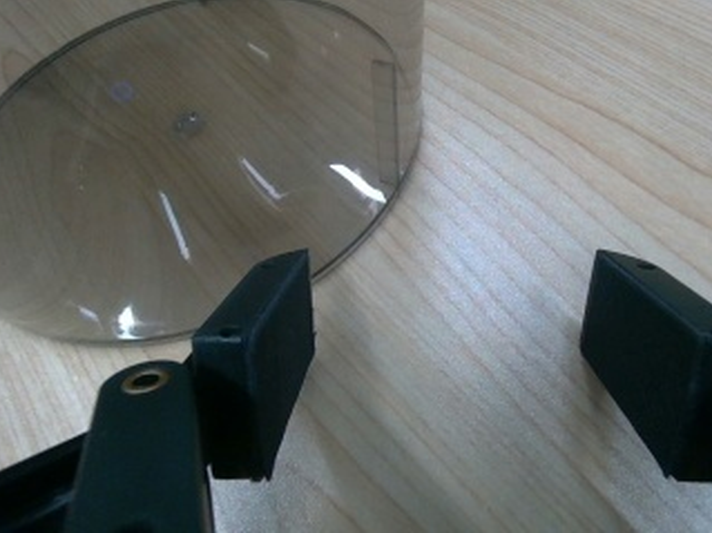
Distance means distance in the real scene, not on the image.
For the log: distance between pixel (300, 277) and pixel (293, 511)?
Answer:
around 4.7 cm
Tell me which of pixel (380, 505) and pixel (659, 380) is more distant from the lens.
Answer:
pixel (380, 505)
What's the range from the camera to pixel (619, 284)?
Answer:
around 7.7 cm
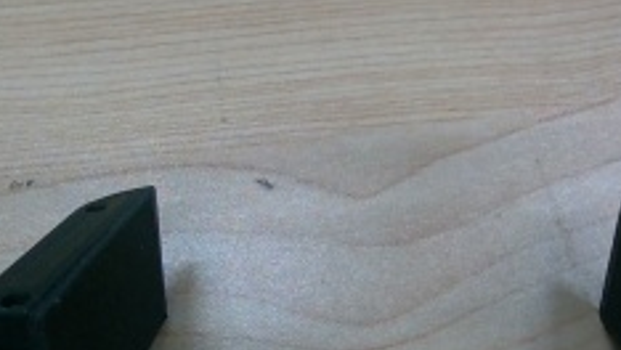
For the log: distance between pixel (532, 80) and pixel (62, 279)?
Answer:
around 10.2 cm
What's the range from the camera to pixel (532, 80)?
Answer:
around 12.5 cm
